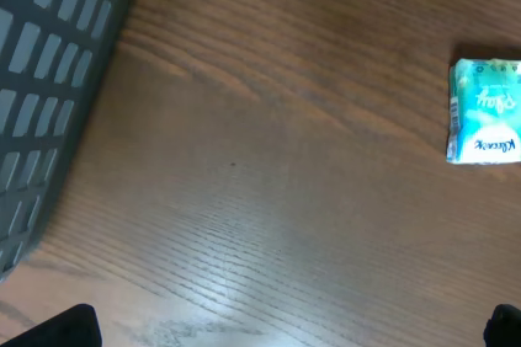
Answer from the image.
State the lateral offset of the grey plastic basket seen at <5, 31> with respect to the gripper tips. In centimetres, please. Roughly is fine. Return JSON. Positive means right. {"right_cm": -13}
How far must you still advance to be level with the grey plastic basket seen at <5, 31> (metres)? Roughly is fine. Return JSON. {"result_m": 0.13}
